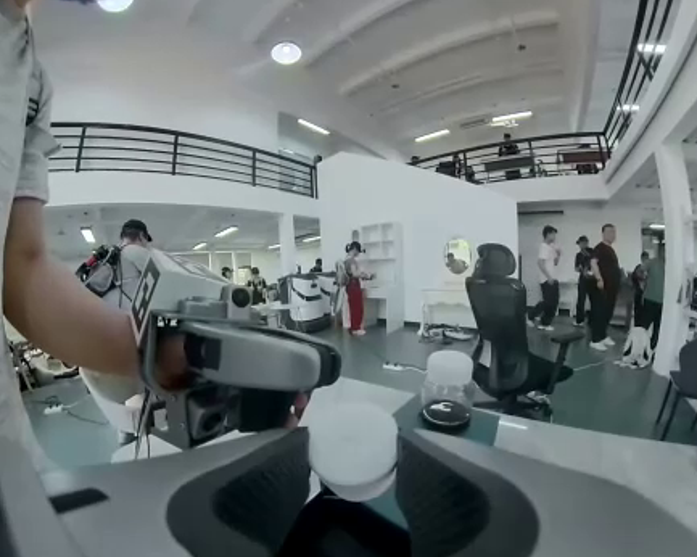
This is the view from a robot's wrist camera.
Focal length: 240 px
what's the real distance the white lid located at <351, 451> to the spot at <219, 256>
634 centimetres.

